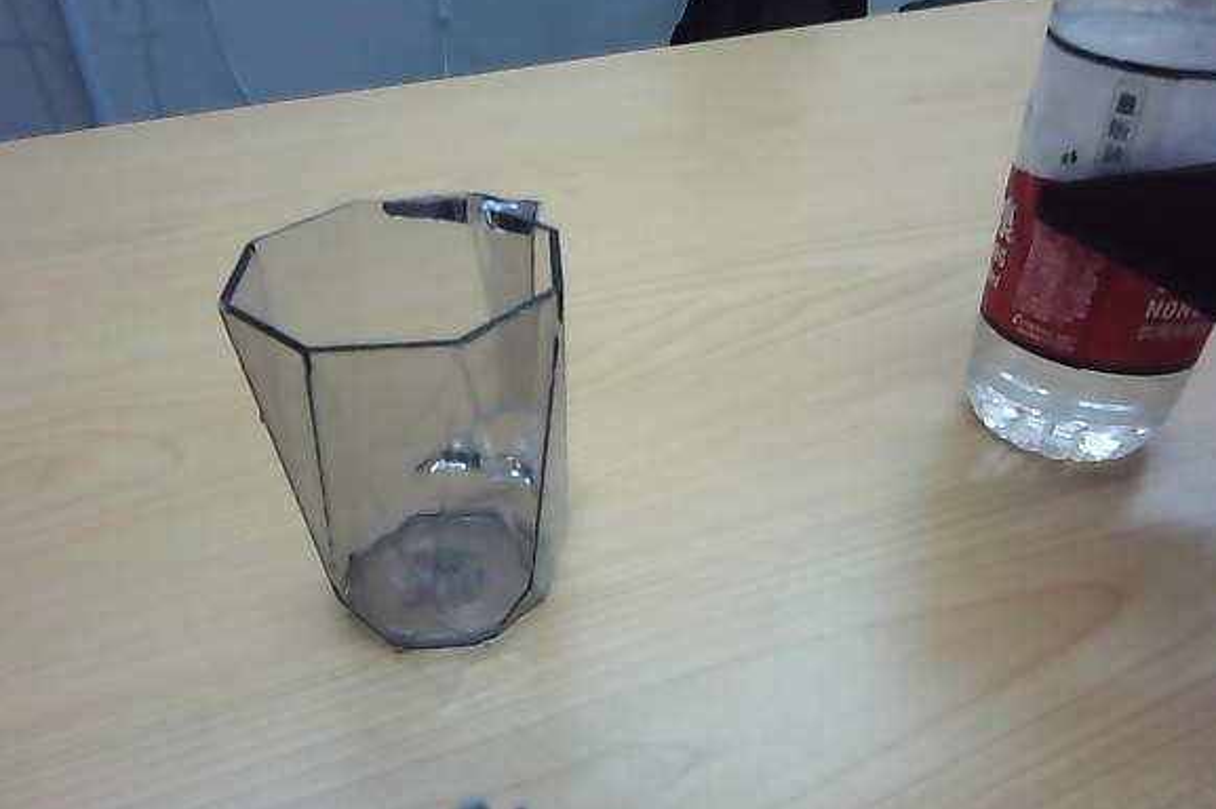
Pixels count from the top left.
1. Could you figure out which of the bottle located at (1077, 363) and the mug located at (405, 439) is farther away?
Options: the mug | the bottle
the bottle
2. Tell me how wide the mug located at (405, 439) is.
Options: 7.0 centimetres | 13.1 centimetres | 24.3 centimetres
7.0 centimetres
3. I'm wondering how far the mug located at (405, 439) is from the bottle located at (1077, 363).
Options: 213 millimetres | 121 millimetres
213 millimetres
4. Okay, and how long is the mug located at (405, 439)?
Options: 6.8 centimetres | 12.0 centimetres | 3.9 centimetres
12.0 centimetres
